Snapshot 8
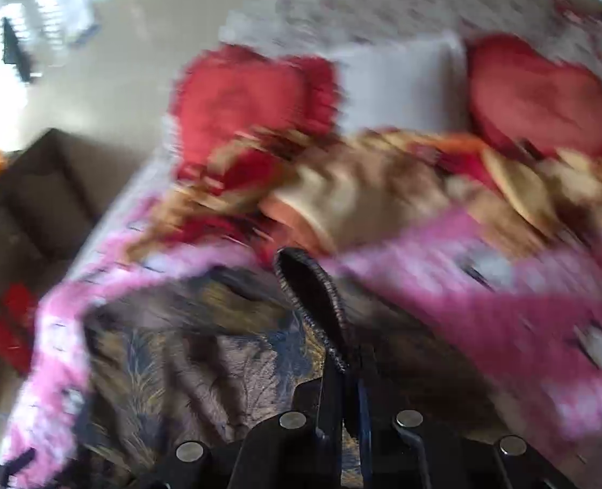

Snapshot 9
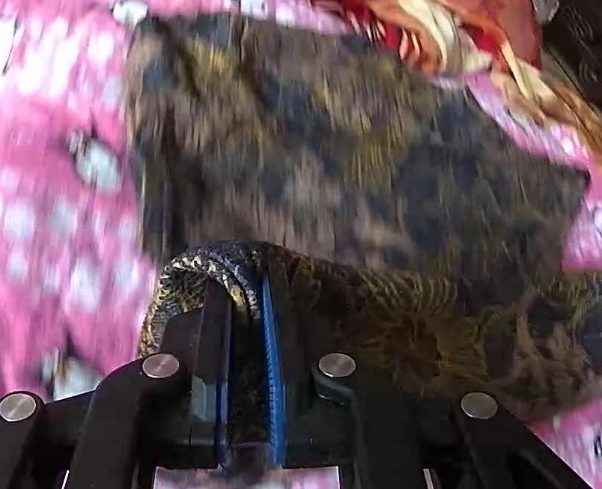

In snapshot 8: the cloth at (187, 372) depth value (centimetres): 26.7
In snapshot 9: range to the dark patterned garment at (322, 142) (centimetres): 32.4
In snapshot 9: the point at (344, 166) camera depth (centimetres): 32.5
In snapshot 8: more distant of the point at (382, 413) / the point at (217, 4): point at (217, 4)
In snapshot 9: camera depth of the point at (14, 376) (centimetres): 18.2
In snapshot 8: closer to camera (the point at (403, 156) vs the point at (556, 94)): point at (403, 156)
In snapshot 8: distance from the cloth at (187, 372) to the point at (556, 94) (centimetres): 80.3
